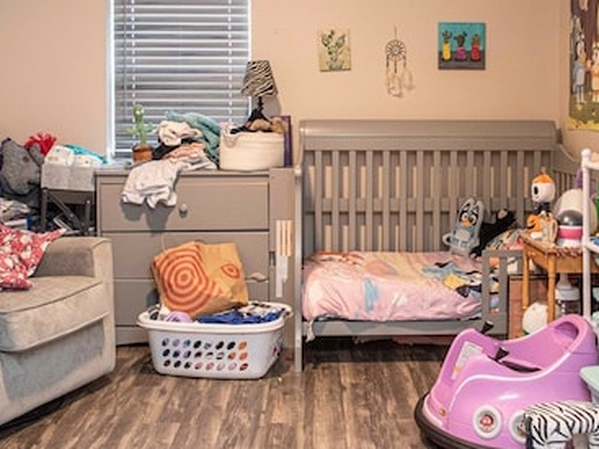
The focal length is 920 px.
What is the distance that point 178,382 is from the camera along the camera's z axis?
12.6 ft

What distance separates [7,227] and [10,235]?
126mm

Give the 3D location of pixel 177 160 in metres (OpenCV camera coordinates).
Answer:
(-0.57, -0.30, 4.31)

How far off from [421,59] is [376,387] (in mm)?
1923

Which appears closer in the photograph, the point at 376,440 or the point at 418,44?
the point at 376,440

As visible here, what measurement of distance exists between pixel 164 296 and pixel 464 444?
1.66m

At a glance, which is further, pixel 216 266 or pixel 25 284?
pixel 216 266

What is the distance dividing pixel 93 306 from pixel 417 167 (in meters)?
1.91

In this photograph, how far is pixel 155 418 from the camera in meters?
3.38

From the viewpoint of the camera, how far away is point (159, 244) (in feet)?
14.1

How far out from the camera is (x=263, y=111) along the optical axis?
191 inches

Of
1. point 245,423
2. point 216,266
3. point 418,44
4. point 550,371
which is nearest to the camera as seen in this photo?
point 550,371

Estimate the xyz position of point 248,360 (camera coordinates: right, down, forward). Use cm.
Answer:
(-21, 56, 383)

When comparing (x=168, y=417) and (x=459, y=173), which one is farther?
(x=459, y=173)

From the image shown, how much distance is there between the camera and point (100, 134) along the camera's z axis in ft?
15.9

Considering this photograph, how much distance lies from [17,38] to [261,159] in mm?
1550

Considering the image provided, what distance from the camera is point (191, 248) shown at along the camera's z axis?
4.09 metres

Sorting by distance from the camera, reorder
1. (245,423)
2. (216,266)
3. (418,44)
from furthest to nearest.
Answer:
(418,44)
(216,266)
(245,423)

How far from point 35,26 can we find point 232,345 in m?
2.13

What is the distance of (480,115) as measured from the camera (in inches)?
192

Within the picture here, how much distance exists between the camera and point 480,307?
3.87m

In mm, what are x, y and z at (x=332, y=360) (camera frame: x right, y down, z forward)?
(150, 620, 4202)

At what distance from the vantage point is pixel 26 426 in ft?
10.8
